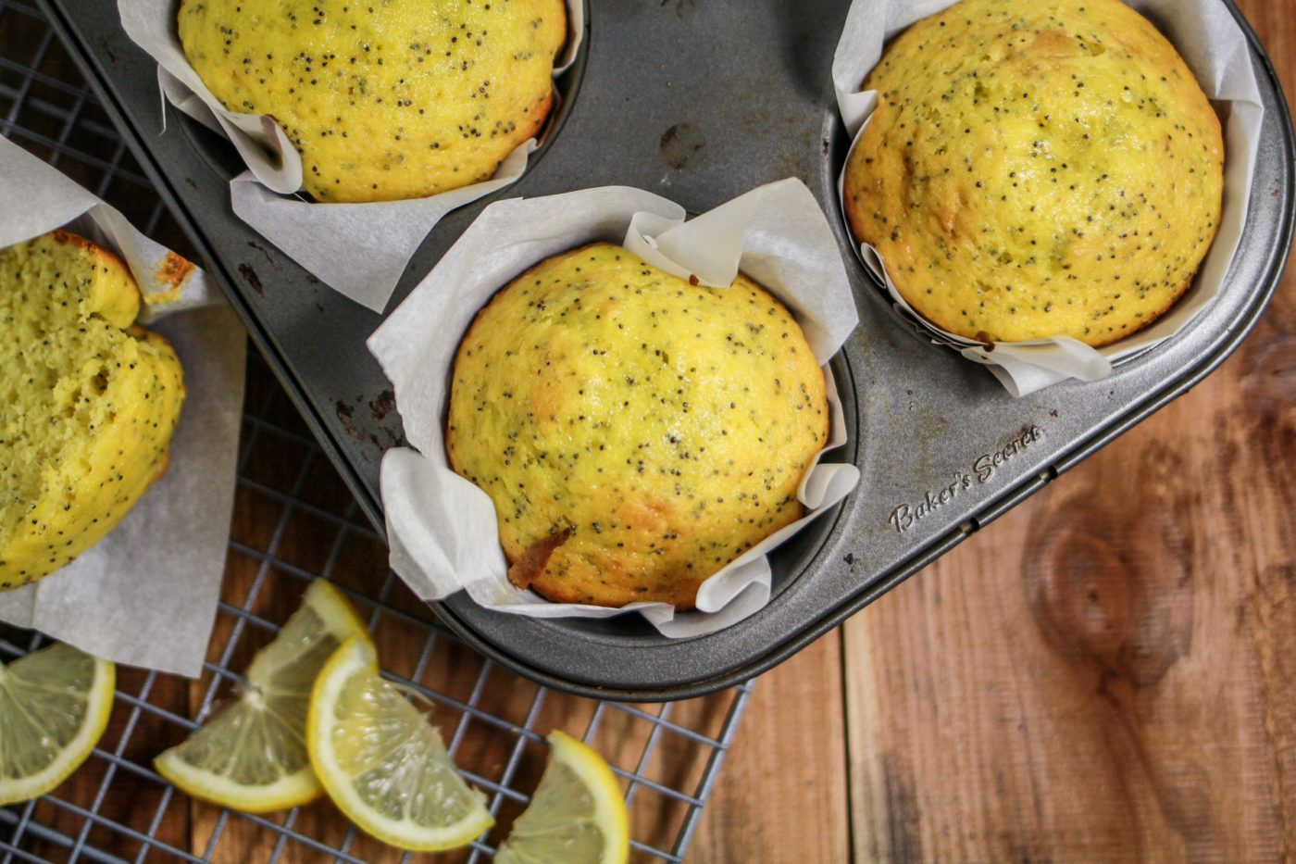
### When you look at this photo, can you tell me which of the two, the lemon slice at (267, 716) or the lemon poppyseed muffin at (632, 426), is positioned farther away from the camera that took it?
lemon slice

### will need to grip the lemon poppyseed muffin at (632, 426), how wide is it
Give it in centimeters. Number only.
6.5

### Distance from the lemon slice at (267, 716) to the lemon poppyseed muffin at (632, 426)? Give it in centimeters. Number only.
10.9

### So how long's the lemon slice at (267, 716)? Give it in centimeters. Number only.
4.9

